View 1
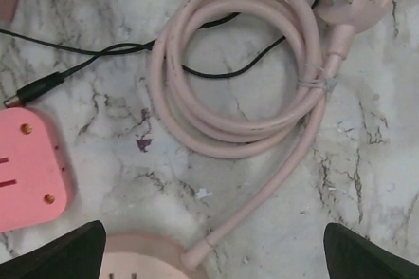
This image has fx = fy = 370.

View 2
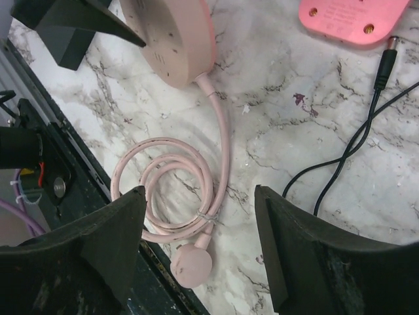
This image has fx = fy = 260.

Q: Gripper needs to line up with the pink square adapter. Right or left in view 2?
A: right
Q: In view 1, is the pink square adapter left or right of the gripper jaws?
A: left
